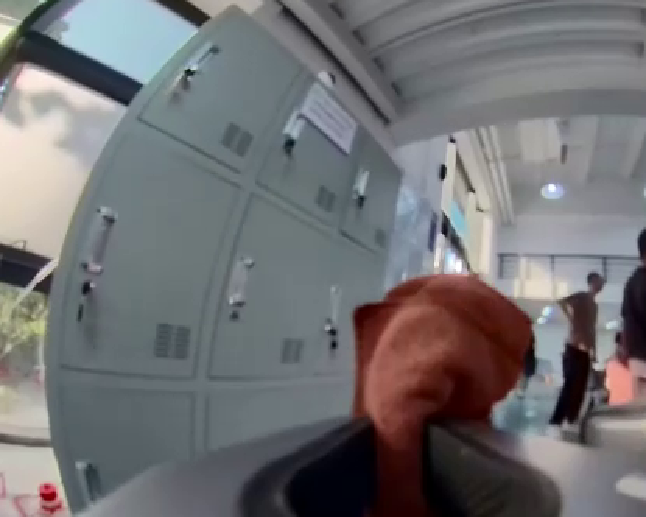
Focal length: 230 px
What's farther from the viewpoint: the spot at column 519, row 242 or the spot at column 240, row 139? The spot at column 519, row 242
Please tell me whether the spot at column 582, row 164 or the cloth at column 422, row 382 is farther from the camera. The spot at column 582, row 164
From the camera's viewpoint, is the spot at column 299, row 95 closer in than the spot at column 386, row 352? Nope
